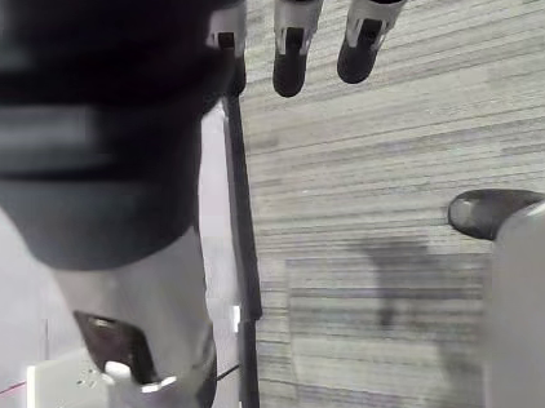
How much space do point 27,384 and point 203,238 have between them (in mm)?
292

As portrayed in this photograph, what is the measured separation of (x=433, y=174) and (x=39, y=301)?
21.70 inches

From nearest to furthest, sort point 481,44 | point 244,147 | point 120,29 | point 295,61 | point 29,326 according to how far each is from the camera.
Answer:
1. point 120,29
2. point 295,61
3. point 29,326
4. point 481,44
5. point 244,147

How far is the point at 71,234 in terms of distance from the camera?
0.186 ft

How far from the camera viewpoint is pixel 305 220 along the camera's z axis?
705mm

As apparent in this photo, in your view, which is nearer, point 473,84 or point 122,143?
point 122,143

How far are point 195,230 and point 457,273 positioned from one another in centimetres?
60.2

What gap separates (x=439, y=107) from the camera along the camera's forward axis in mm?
621

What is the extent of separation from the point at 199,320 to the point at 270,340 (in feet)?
2.109

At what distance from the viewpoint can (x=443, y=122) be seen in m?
0.618

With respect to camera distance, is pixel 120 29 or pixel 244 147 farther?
pixel 244 147

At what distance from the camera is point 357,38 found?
14.1 cm

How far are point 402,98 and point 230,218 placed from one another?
0.340 meters

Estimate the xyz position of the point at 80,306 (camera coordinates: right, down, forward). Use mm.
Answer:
(-34, 18, 66)

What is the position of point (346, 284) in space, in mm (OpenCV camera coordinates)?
(121, 133, 664)

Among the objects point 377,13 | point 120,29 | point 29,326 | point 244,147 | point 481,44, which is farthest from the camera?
point 244,147

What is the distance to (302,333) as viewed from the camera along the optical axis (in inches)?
27.21

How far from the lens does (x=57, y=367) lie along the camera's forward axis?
1.099 ft

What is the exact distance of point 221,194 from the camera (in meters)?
0.629

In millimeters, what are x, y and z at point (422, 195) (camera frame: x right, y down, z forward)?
(229, -14, 623)

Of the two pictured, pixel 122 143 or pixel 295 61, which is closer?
pixel 122 143

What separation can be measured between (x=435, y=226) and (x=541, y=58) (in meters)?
0.272

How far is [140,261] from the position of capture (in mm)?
63
